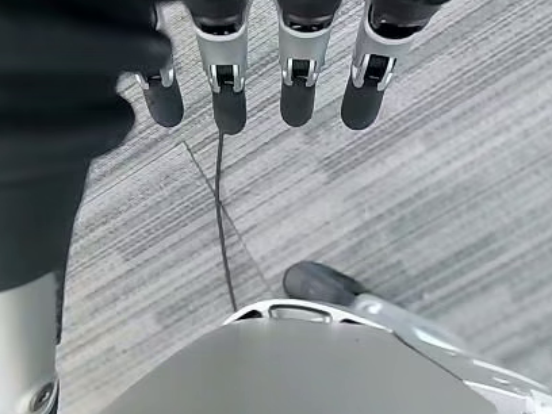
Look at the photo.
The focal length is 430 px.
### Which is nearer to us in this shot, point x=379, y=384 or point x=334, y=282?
Point x=379, y=384 is closest.

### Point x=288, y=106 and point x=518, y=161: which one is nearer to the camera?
Point x=288, y=106, I think.

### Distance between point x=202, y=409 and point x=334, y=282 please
~0.439 m

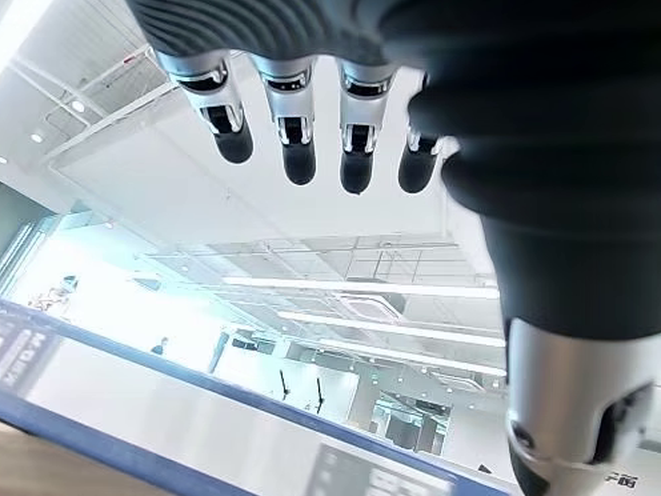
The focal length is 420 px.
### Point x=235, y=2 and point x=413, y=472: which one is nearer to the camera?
Point x=235, y=2, I think.

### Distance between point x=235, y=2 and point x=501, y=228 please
~0.063 m

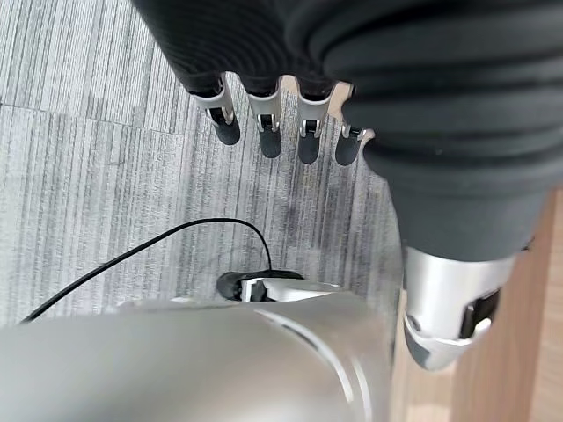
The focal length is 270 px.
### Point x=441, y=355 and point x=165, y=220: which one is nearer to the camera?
Point x=441, y=355, I think.

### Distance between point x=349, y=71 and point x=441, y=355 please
~0.076 m

